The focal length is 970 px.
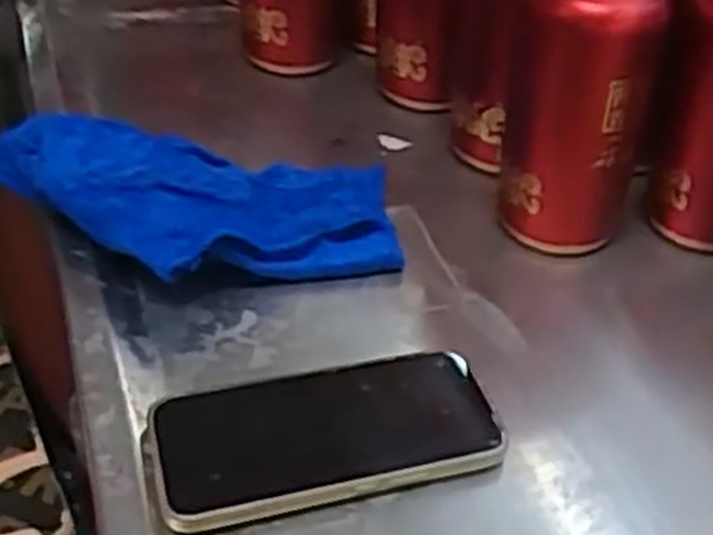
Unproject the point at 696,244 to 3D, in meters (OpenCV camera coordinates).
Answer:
(0.212, -0.014, 0.585)

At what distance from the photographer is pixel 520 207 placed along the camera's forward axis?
0.566 m

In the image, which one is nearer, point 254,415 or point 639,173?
point 254,415

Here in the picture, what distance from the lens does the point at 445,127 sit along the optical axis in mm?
667

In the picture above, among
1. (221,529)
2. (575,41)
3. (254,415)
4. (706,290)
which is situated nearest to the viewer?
(221,529)

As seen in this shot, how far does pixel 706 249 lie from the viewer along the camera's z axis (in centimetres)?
58.5

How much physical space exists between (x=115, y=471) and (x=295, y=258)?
6.33 inches

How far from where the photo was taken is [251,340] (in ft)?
1.670

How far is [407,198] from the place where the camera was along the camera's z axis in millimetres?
627

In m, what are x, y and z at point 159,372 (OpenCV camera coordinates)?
(-0.096, 0.052, 0.490)

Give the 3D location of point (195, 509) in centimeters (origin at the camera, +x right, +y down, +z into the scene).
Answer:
(-6.6, 10.0, 41.2)

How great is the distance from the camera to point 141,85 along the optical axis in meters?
0.710

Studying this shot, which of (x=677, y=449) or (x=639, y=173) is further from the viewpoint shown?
(x=639, y=173)

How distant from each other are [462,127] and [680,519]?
0.303 meters

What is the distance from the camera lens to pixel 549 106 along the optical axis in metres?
0.563

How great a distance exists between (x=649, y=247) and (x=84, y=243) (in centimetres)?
33.2

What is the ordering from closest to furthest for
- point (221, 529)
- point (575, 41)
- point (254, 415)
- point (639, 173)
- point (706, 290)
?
point (221, 529) < point (254, 415) < point (575, 41) < point (706, 290) < point (639, 173)

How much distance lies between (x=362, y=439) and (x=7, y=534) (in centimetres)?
27.9

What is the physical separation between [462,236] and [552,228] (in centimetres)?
5.5

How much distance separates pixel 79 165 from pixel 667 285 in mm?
348

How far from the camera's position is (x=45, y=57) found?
0.715 metres

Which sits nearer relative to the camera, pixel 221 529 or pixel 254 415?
pixel 221 529

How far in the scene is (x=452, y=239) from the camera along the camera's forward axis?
58.5 centimetres
